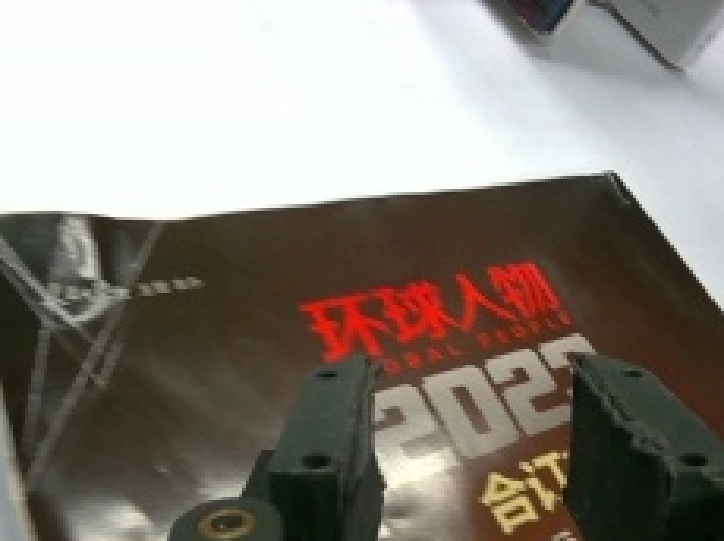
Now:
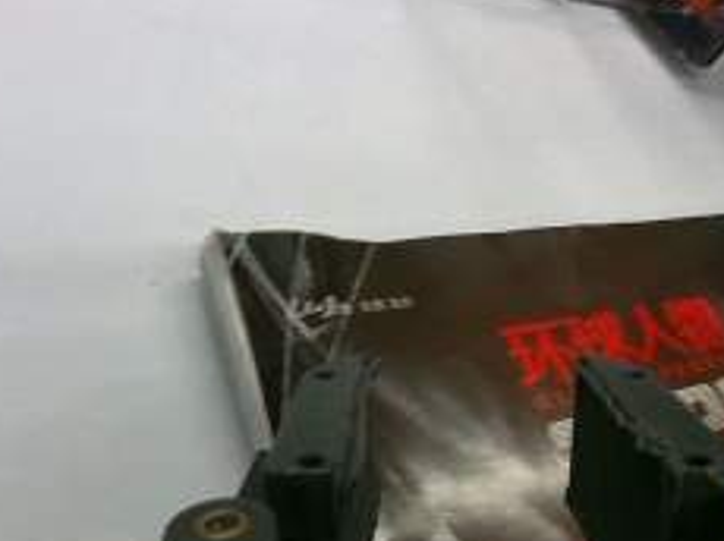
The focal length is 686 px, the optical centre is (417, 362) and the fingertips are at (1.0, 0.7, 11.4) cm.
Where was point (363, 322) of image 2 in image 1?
[141, 306]
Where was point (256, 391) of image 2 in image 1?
out of view
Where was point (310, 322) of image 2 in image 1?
[74, 309]
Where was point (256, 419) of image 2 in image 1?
out of view
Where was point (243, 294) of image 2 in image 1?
out of view
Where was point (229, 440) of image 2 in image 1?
out of view
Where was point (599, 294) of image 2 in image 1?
[417, 264]
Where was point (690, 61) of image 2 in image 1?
[532, 26]
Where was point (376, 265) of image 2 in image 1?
[160, 246]
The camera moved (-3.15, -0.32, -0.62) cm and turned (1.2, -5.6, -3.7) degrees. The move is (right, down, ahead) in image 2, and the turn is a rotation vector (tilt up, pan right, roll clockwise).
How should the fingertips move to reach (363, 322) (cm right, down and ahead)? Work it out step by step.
Match in image 1: (141, 306)
Lens distortion: small
Without the rotation = (141, 306) rotated by (-1.2, 5.6, 3.7) degrees = (220, 307)
Shift in x = 220 - 363 = -143 px
Pixels from centre = 220 - 417 = -197 px
Depth = (focal length · move right - pixels from centre · move ahead) / shift = (686 · (-3.15) - (-197) · (-0.62)) / (-143) = (-2160.9 - 122.14) / (-143) = -2283.04 / (-143) = 16.0 cm
Right of the camera = (x - centre x) · depth / focal length = (363 - 417) · 16.0 / 686 = -1.3 cm
Down from the camera = (y - centre y) · depth / focal length = (322 - 362) · 16.0 / 686 = -0.9 cm
Offset = (right, down, depth) - fingertips = (-1.3, -0.9, 16.0) - (1.0, 0.7, 11.4) = (-2.3, -1.6, 4.6) cm
Between the fingers? no
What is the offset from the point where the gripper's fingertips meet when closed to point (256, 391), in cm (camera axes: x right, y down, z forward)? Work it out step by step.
Match in image 1: out of view, so can't triangulate
Depth ≈ 13.2 cm
Right of the camera = (x - centre x) · depth / focal length = (256 - 417) · 13.2 / 686 = -3.1 cm
Down from the camera = (y - centre y) · depth / focal length = (391 - 362) · 13.2 / 686 = 0.6 cm
Offset = (right, down, depth) - fingertips = (-3.1, 0.6, 13.2) - (1.0, 0.7, 11.4) = (-4.1, -0.1, 1.8) cm
Between the fingers? no
